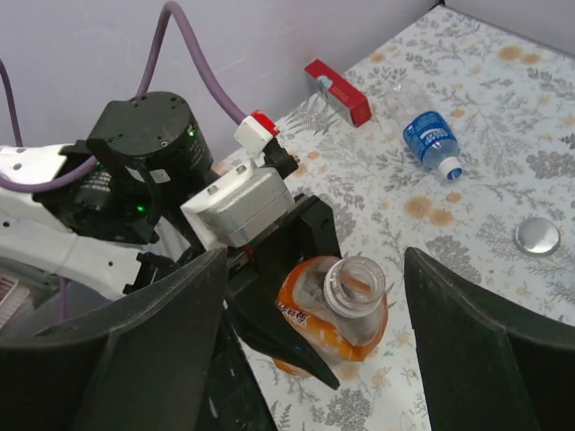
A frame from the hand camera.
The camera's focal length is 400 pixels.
Query: By the rule that equal-sized things look smaller with distance, which of two equal-sized objects at these positions would seem largest, the orange-liquid bottle at (332, 298) or the blue-labelled bottle at (429, 137)?
Result: The orange-liquid bottle.
Query: In image coordinates where x increases rightward, what sign, negative or positive, does the horizontal displacement from the orange-liquid bottle at (332, 298) to the blue-labelled bottle at (429, 137) have?
Result: Positive.
Query: For an observer opposite the camera and looking at it, does the orange-liquid bottle at (332, 298) appear to the left of the blue-labelled bottle at (429, 137)?
Result: No.
Query: After spinning the image half a turn, is the white cap at (451, 169) on the left-hand side?
Result: Yes.
